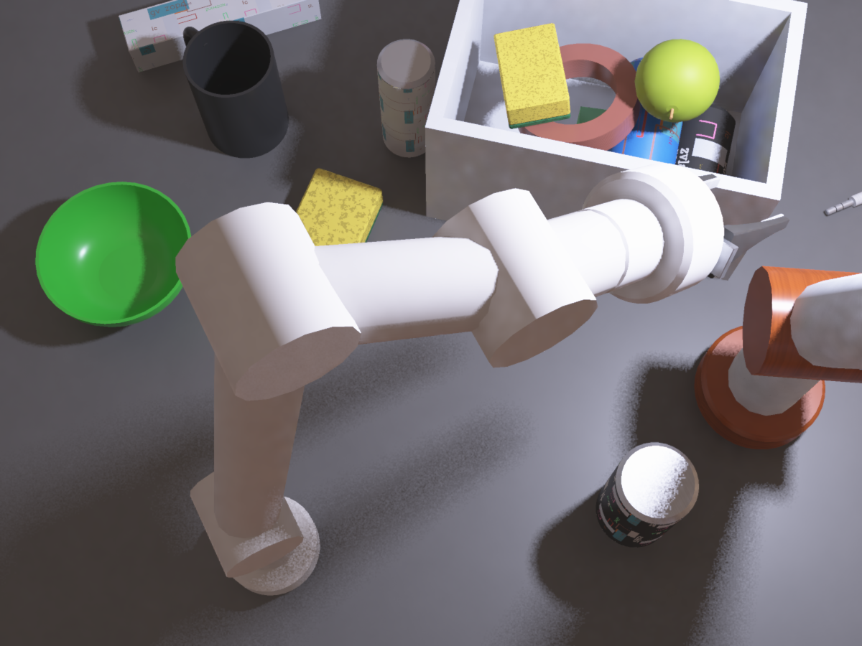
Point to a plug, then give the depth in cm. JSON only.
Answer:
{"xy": [850, 202], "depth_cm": 107.7}

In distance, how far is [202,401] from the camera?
1015 mm

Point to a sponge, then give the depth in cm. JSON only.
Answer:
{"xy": [532, 76], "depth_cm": 96.9}

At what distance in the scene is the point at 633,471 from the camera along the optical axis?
86.7cm

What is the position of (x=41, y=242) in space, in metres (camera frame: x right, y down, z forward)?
(-0.361, -0.074, 1.014)

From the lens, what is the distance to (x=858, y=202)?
1076mm

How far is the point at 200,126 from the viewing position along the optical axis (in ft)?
3.671

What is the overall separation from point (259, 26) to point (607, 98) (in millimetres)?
369

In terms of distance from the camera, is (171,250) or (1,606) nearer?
(1,606)

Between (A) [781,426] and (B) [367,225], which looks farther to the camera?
(B) [367,225]

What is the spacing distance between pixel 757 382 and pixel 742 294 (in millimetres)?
154

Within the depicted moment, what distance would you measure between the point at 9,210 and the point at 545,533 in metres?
0.611

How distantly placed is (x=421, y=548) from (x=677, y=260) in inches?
17.41

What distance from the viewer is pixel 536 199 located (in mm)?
997

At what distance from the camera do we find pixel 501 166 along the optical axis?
3.134 feet

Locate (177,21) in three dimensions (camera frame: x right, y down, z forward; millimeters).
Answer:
(-259, -308, 1118)

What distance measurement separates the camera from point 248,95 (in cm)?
100.7

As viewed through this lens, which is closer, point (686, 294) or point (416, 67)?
point (416, 67)

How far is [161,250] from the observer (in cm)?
106.4
